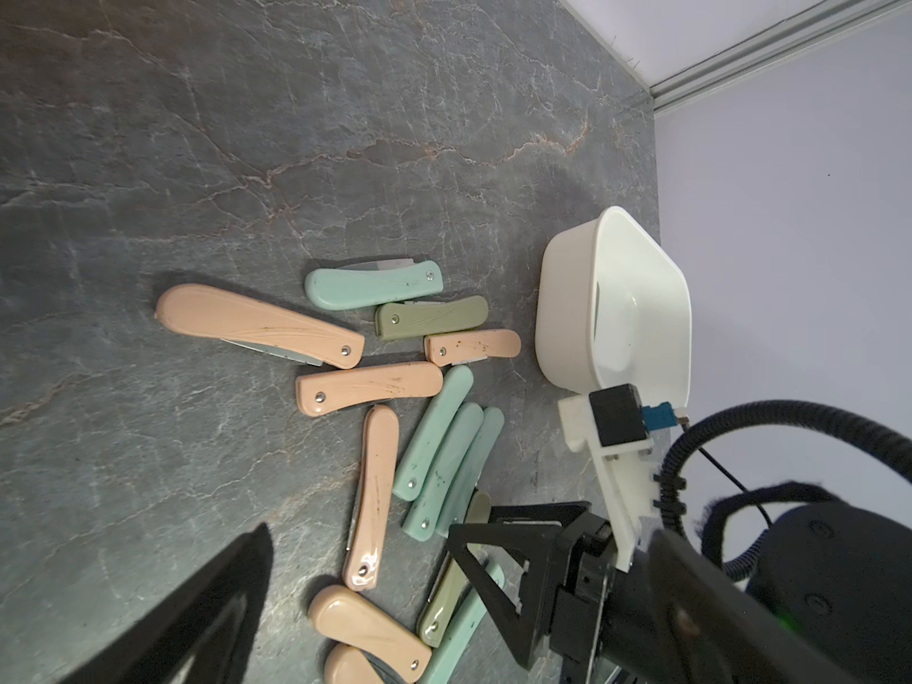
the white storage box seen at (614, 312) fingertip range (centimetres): 44.2
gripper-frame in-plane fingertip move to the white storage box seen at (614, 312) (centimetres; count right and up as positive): (20.9, -10.1)
